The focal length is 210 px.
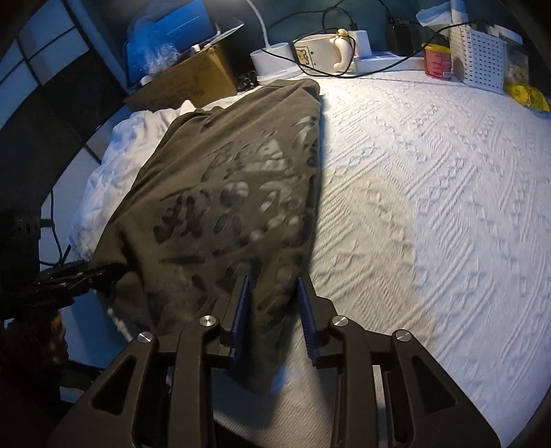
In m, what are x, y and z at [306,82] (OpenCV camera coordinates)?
(0.045, -0.192, 0.236)

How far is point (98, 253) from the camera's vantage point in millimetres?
175

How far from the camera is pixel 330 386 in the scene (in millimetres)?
89

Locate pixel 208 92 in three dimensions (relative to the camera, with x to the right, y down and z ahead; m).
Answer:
(-0.138, -0.285, 0.376)

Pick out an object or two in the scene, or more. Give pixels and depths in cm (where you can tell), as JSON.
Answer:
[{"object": "white textured bedspread", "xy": [430, 193], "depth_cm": 12.6}, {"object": "cardboard box", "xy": [186, 79], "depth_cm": 34.1}, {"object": "white perforated basket", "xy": [478, 62]}, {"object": "red can", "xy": [437, 60]}, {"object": "white mug", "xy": [323, 51], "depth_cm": 28.6}]

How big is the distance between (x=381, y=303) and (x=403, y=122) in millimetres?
190

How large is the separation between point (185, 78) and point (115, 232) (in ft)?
1.157

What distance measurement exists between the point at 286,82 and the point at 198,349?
323 mm

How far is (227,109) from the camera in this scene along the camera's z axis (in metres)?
0.275

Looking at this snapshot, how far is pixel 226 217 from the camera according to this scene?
0.506 ft

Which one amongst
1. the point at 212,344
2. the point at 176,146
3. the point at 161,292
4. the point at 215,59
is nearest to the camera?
the point at 212,344

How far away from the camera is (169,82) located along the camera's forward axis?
1.123 ft

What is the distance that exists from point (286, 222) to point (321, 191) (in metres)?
0.048

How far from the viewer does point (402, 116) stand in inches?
7.27

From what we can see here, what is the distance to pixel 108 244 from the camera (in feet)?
0.584

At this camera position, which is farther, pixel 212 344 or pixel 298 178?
pixel 298 178

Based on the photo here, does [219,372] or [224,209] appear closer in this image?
[219,372]

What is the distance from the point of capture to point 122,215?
0.195 metres
